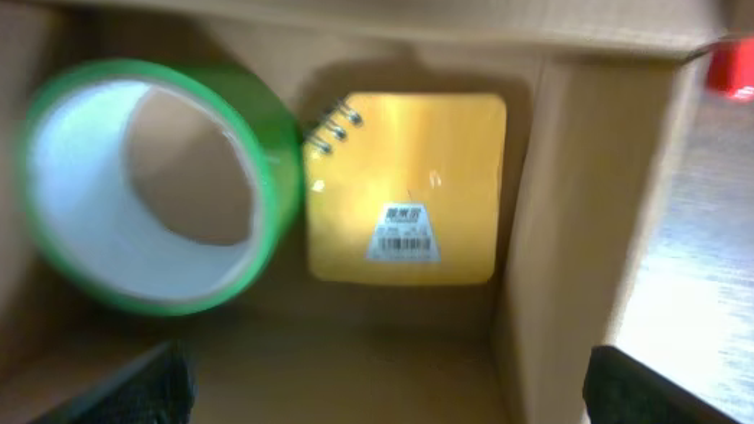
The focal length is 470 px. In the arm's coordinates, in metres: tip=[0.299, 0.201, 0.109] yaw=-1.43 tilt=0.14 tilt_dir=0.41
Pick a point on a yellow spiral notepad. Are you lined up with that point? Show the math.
Yellow spiral notepad: at (402, 150)
Spot straight below the gripper: (401, 208)
Offset right in the image ≈ 0.000 m
Offset up in the image ≈ 0.024 m
Image right, in the arm's axes = (cos(yaw), sin(yaw)) = (cos(-1.43), sin(-1.43)) = (0.140, -0.990)
Image up, in the arm's axes = (-sin(yaw), cos(yaw)) = (0.990, 0.140)
Move = offset right × image right + offset up × image up = 0.000 × (0.140, -0.990) + 0.024 × (0.990, 0.140) = (0.024, 0.003) m
Target = tip + move = (0.299, 0.201) + (0.024, 0.003) = (0.323, 0.204) m
Length of the move = √(0.024² + 0.003²) = 0.024 m
Lined up (within 0.02 m)? 0.024 ≥ 0.02, so no
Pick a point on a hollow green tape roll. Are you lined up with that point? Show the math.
Hollow green tape roll: at (156, 273)
Spot straight below the gripper: (401, 208)
Offset right in the image ≈ -0.096 m
Offset up in the image ≈ -0.023 m
Image right, in the arm's axes = (cos(yaw), sin(yaw)) = (cos(-1.43), sin(-1.43)) = (0.140, -0.990)
Image up, in the arm's axes = (-sin(yaw), cos(yaw)) = (0.990, 0.140)
Move = offset right × image right + offset up × image up = -0.096 × (0.140, -0.990) + (-0.023) × (0.990, 0.140) = (-0.036, 0.092) m
Target = tip + move = (0.299, 0.201) + (-0.036, 0.092) = (0.263, 0.293) m
Length of the move = √((-0.036)² + 0.092²) = 0.099 m
Lined up (within 0.02 m)? 0.099 ≥ 0.02, so no
